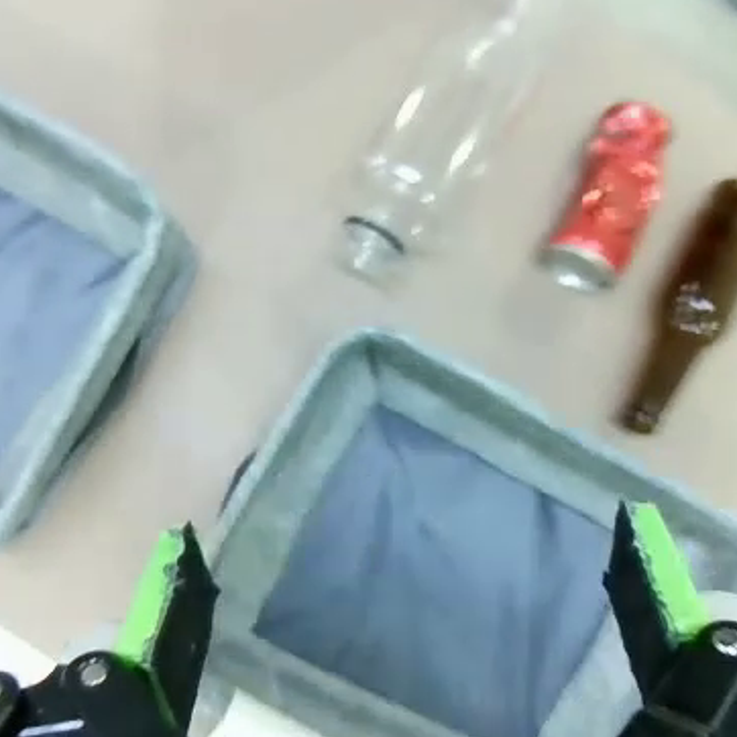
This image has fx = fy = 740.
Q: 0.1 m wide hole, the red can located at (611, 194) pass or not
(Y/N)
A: Y
